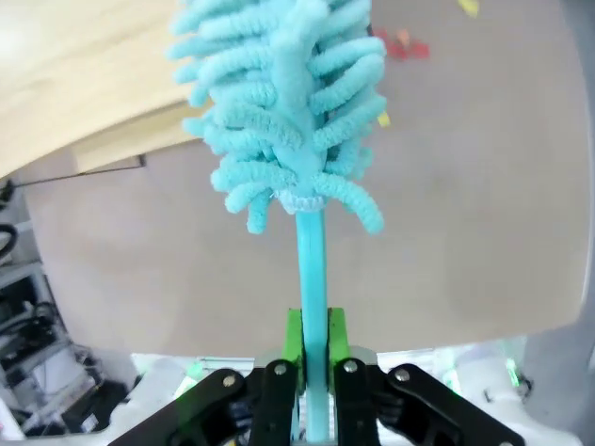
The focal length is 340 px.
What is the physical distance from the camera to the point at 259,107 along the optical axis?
99mm

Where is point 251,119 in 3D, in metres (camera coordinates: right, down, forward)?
(-0.014, -0.031, 0.098)

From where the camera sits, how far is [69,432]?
1567 mm

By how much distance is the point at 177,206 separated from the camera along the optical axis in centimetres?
57.5

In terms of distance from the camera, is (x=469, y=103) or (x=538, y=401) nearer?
(x=469, y=103)

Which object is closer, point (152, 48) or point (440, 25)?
point (152, 48)

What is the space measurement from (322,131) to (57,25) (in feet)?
0.78

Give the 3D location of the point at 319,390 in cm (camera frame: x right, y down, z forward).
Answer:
(0.9, 6.6, 12.4)

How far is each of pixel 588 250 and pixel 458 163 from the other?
1.018ft

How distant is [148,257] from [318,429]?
573 mm

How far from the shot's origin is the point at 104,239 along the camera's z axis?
24.72 inches

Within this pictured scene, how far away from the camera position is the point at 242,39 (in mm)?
99

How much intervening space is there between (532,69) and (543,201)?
0.21 meters

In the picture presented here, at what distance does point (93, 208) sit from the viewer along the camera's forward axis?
2.022 feet

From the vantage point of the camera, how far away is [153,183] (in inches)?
22.61

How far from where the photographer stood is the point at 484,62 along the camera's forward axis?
42.2 cm

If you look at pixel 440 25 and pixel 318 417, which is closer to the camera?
pixel 318 417
